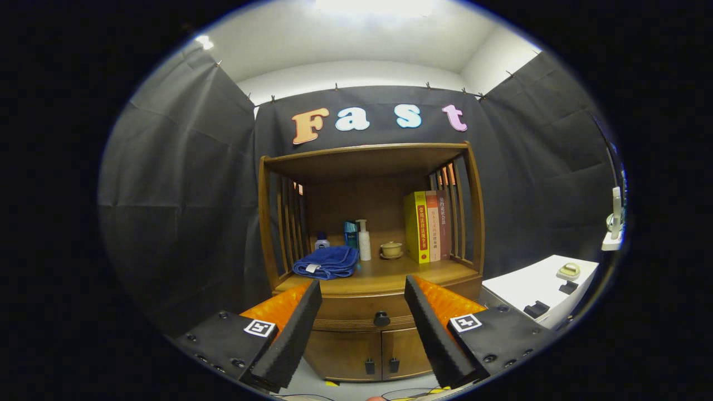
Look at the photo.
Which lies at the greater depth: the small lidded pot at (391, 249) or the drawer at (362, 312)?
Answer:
the small lidded pot
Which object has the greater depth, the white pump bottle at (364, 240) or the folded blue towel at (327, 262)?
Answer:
the white pump bottle
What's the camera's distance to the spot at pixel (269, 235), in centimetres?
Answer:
approx. 43.7 centimetres
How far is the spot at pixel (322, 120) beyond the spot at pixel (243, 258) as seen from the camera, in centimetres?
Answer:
approx. 32.3 centimetres
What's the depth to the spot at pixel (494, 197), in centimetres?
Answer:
approx. 107.0 centimetres
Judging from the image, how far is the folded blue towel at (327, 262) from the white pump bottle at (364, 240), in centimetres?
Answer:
approx. 23.2 centimetres
